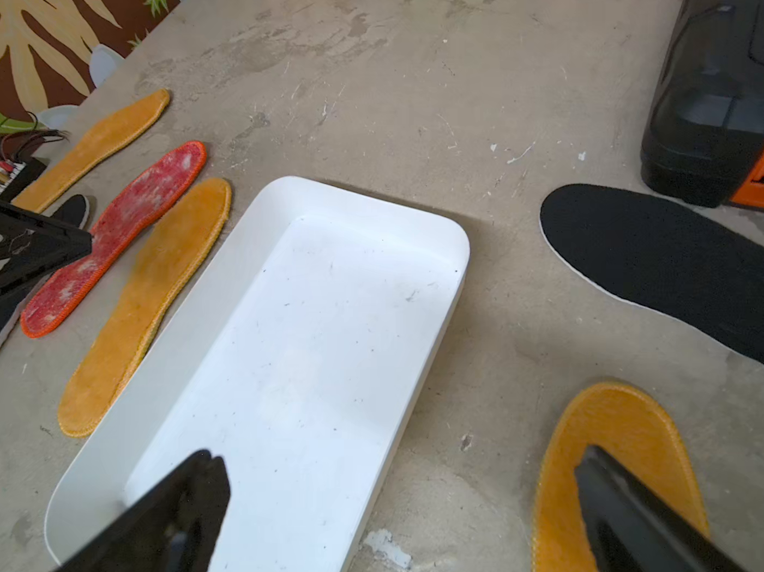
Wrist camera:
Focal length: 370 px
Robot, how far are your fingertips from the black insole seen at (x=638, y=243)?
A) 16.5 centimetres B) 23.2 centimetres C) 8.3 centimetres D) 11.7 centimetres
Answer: B
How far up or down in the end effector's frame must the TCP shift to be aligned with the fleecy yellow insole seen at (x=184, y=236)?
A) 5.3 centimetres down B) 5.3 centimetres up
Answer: A
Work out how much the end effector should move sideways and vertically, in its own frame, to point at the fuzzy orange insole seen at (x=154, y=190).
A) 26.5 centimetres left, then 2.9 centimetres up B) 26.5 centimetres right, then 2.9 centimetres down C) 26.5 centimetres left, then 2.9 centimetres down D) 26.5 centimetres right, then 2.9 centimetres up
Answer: C
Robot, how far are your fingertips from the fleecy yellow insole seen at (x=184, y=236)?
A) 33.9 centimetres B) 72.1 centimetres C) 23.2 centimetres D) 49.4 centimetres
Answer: A
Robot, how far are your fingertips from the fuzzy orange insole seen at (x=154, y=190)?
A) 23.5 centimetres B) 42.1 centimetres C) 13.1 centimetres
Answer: B
